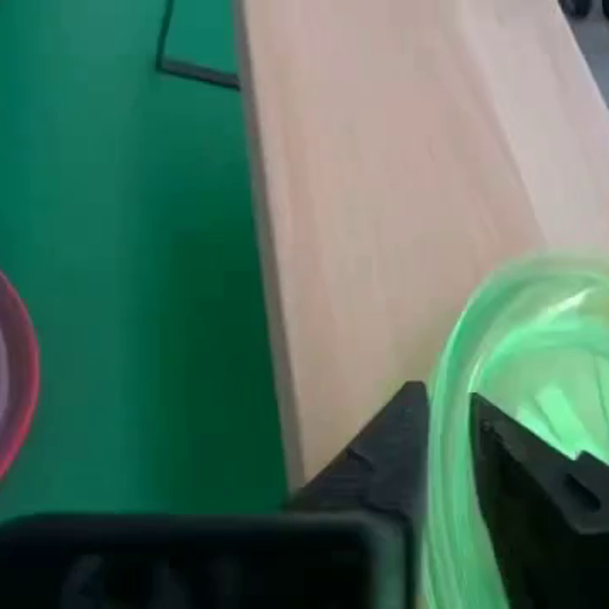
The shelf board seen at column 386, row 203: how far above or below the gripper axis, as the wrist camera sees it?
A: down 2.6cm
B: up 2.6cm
B: up 2.6cm
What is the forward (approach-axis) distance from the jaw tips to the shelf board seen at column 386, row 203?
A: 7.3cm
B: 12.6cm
A: 7.3cm
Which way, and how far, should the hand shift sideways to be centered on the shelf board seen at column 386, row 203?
Left 1.1cm.
